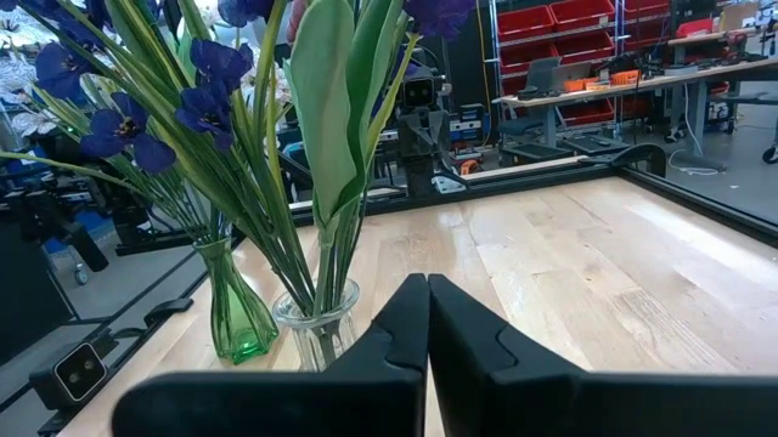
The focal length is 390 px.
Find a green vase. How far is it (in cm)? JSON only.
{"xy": [244, 329], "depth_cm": 40.9}
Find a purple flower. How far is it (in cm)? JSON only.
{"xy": [117, 126], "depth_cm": 16.3}
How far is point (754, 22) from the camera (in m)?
2.755
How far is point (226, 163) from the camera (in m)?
0.175
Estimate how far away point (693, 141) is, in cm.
310.0
